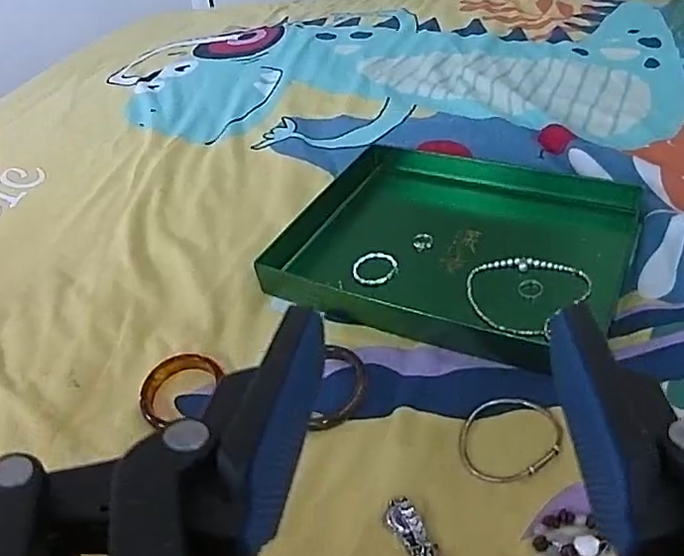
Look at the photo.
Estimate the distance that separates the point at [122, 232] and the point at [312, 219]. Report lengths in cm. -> about 23.5 centimeters
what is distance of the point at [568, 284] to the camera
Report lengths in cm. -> about 49.2 centimeters
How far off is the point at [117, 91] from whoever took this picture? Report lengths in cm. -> about 104.6 centimeters
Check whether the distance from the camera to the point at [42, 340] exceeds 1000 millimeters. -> no
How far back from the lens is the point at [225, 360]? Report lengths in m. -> about 0.507 meters
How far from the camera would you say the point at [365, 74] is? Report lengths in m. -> about 0.891 meters
